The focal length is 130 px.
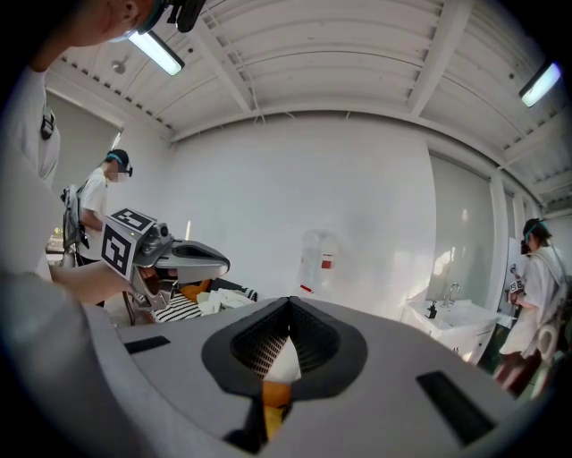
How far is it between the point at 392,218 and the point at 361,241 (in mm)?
366

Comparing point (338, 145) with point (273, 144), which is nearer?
point (338, 145)

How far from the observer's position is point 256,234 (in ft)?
4.300

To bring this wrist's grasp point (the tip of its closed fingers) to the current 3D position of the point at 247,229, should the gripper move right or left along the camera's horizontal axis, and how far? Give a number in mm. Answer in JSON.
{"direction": "left", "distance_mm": 418}

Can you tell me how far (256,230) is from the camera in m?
1.316

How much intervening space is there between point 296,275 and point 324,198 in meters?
0.753

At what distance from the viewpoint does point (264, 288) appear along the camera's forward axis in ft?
4.045

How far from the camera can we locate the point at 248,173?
1416mm

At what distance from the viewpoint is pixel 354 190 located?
44.55 inches

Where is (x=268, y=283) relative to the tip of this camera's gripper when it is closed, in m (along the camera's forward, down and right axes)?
(1.124, 0.471, -0.185)

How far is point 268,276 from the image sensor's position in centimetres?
123.8

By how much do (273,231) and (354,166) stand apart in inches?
39.11

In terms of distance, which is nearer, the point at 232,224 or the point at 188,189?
the point at 232,224

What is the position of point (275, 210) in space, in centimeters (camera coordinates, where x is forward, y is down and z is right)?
(128.8, -17.2, -12.5)

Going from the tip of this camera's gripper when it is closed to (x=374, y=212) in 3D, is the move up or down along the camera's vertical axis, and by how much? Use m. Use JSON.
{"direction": "up", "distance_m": 0.195}

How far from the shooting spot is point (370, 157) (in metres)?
1.118

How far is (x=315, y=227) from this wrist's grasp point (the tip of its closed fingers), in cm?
110.4

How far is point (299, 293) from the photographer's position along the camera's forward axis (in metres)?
0.936

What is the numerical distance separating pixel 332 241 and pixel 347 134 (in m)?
1.161

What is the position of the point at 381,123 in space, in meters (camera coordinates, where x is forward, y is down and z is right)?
(1.111, -1.183, 1.046)

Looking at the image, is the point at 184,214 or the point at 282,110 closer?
the point at 282,110

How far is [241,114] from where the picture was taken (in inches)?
53.50

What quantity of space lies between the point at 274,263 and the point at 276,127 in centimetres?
156.5

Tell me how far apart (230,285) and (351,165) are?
5.682 feet

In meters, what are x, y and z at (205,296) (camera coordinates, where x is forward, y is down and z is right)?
(1.050, 0.629, -0.771)
